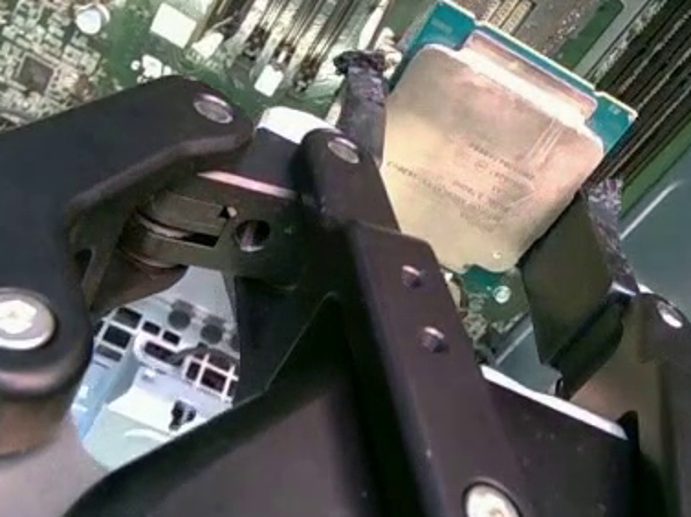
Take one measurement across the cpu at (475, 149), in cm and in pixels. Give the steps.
True size ≈ 4.2 cm
Edges: (387, 96), (565, 203)
Size in pixels = √((565 - 387)² + (203 - 96)²) = 208 px
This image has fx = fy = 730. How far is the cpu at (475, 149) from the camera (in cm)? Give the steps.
Distance from the camera = focal length × true size / size in pixels = 730 × 4.2 / 208 = 14.7 cm
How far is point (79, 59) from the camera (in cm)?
26.4
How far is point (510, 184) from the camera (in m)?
0.146
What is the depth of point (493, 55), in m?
0.139
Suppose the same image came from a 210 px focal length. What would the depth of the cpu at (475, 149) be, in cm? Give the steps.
Distance from the camera = focal length × true size / size in pixels = 210 × 4.2 / 208 = 4.2 cm
